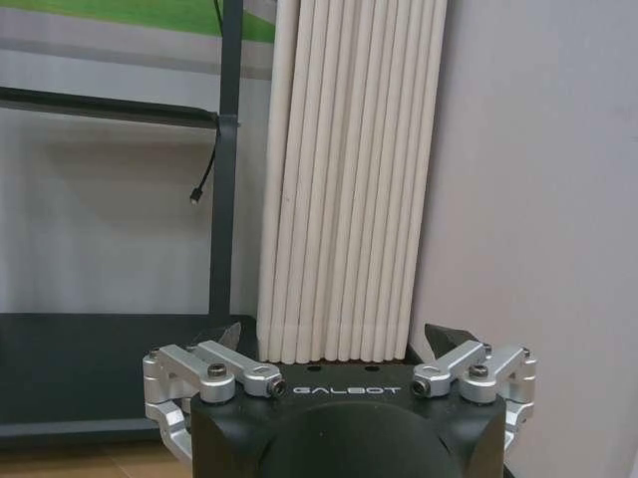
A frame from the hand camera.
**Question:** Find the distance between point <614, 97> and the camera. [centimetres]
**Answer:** 48.9

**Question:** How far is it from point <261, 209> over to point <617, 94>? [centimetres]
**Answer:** 74.8

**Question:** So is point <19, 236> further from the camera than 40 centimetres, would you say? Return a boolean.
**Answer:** true

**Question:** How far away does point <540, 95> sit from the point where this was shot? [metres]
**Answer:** 0.609

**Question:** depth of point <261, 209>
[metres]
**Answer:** 1.017

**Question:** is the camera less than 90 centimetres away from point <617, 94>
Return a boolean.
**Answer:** true

